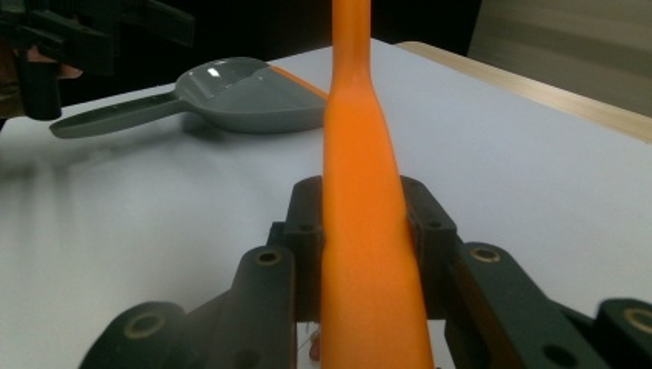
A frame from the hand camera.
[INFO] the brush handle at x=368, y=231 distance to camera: 8 centimeters
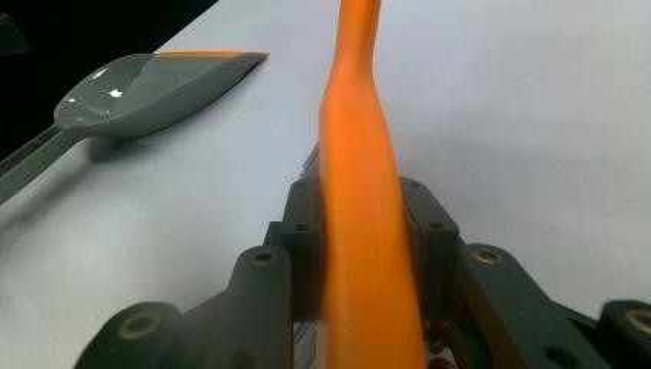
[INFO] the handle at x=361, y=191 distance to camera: 9 centimeters
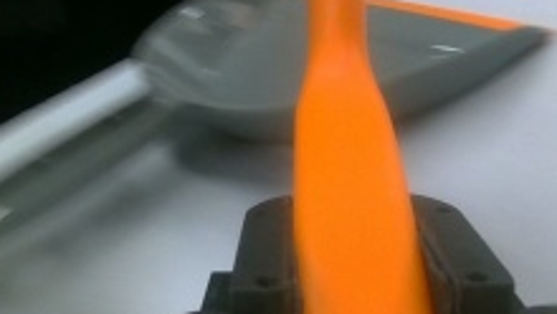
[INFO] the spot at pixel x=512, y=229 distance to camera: 17 centimeters
